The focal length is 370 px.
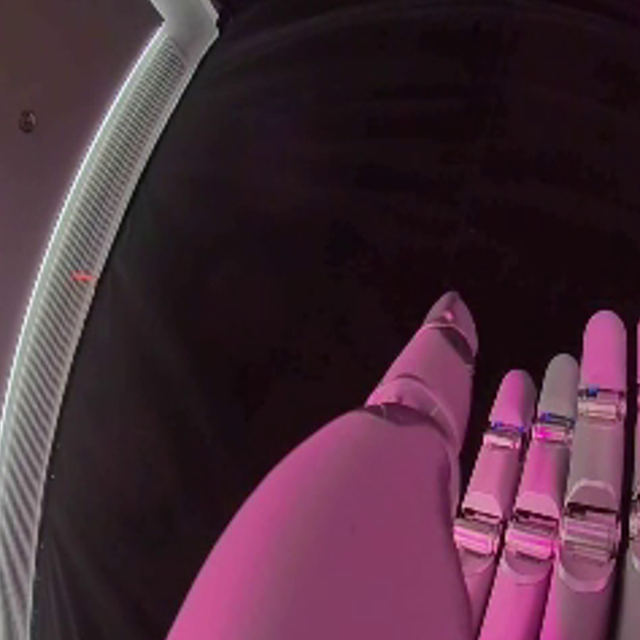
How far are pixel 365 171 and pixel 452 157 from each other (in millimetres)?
181

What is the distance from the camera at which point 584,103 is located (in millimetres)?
591

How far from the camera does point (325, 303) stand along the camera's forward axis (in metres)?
0.70

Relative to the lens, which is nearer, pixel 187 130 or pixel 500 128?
pixel 500 128

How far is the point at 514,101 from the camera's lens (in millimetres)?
667

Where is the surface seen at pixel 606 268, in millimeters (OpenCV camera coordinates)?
(431, -92, 463)

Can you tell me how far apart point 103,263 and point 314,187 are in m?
0.91

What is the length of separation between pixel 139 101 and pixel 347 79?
0.93 meters

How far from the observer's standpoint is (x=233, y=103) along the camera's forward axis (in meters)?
1.21

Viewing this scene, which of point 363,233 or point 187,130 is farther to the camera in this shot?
point 187,130

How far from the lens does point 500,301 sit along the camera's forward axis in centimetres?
53.2

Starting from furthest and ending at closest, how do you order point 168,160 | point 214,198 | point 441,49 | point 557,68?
point 168,160 → point 214,198 → point 441,49 → point 557,68

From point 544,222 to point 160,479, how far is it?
2.902 ft

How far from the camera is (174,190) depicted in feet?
3.90

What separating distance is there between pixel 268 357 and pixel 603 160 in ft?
2.28

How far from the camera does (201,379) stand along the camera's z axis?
810 millimetres

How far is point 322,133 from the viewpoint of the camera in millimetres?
898

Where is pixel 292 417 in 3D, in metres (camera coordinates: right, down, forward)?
(-0.050, 0.136, 0.651)

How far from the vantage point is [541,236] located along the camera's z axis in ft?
1.76

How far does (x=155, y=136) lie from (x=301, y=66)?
68.2 centimetres

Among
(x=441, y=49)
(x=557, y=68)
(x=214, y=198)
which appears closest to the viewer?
(x=557, y=68)

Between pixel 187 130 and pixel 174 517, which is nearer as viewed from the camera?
pixel 174 517

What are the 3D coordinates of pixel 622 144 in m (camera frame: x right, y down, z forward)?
(0.527, -0.307, 0.523)
